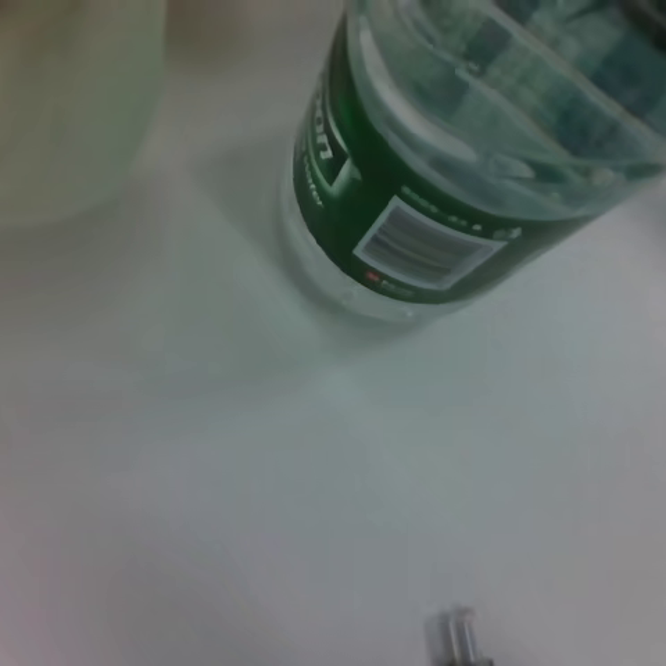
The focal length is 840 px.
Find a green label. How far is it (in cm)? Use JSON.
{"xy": [418, 246], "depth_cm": 16.0}
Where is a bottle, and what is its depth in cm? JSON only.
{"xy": [473, 128], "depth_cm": 12.4}
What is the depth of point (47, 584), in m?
0.190
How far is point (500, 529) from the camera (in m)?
0.208
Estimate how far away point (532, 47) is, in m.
0.109
